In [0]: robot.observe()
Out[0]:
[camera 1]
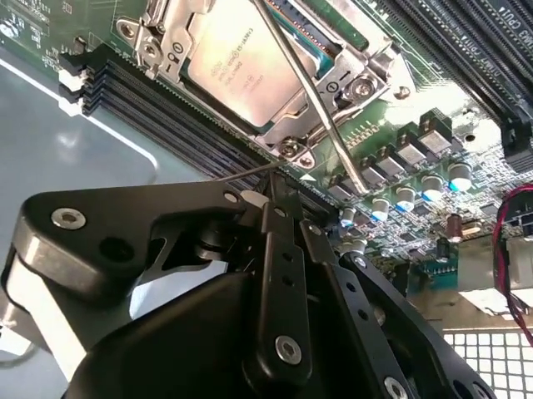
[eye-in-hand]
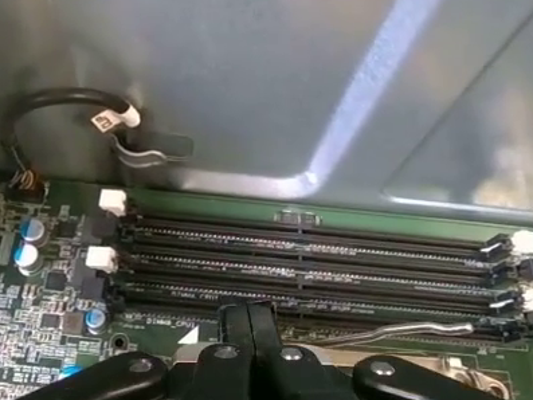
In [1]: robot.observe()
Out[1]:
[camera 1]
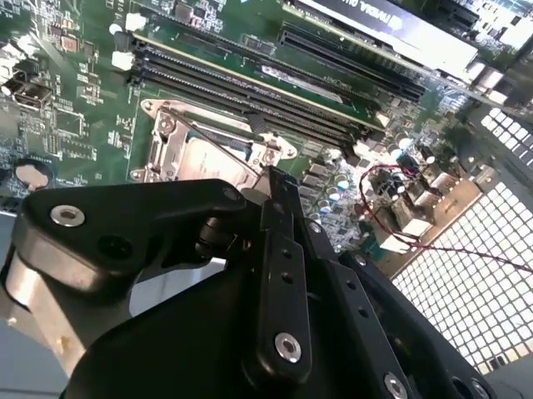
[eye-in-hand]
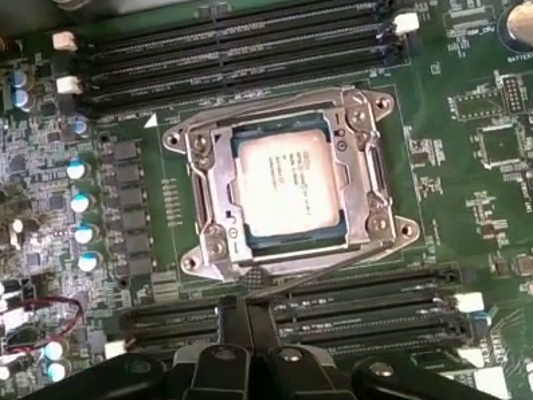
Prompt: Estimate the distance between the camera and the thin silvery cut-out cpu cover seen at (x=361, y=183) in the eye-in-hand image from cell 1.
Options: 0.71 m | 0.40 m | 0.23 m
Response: 0.23 m

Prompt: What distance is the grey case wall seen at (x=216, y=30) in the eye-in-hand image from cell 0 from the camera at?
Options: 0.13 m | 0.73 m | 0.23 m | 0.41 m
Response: 0.13 m

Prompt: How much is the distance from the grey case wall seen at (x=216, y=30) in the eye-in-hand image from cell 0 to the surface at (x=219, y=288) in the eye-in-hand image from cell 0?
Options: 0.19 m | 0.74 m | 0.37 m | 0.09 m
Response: 0.09 m

